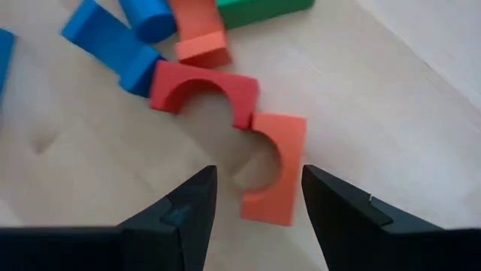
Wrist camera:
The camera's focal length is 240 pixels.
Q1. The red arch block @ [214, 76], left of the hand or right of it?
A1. left

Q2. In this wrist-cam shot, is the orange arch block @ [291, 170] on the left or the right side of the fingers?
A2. Pretty sure it's right.

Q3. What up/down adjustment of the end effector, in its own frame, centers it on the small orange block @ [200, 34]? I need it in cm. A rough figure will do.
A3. Jog 6 centimeters up.

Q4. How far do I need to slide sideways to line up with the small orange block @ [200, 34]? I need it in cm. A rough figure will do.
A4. 4 centimeters to the left, more or less.

